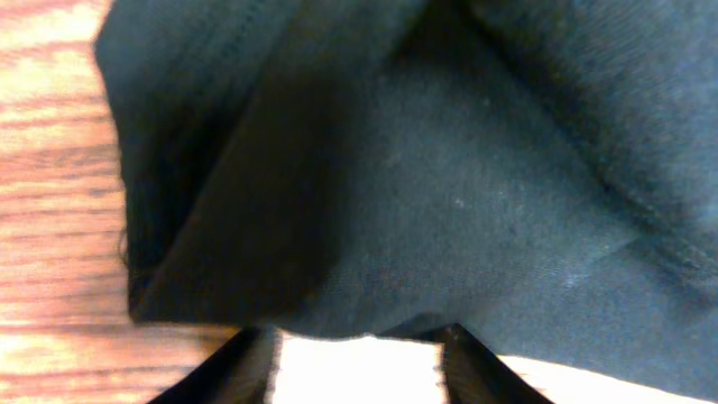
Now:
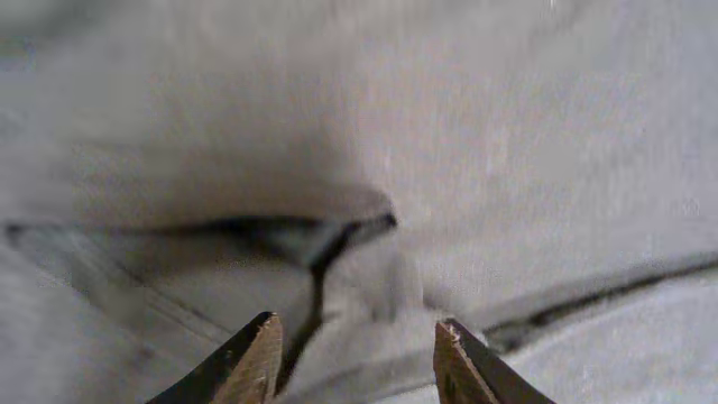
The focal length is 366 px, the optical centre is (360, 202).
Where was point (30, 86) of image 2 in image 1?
out of view
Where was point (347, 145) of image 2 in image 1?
out of view
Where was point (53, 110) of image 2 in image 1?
out of view
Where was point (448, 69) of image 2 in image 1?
out of view
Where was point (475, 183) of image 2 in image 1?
out of view
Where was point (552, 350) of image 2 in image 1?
out of view
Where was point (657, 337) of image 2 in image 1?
out of view
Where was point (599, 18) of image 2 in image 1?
out of view
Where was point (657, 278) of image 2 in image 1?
out of view
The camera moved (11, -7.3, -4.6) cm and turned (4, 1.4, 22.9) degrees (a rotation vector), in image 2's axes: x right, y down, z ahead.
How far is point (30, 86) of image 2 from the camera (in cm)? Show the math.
Match in image 1: out of view, so can't triangulate
Estimated depth ≈ 13.5 cm
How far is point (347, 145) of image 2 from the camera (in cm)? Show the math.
Match in image 1: out of view, so can't triangulate
Estimated depth ≈ 15.9 cm
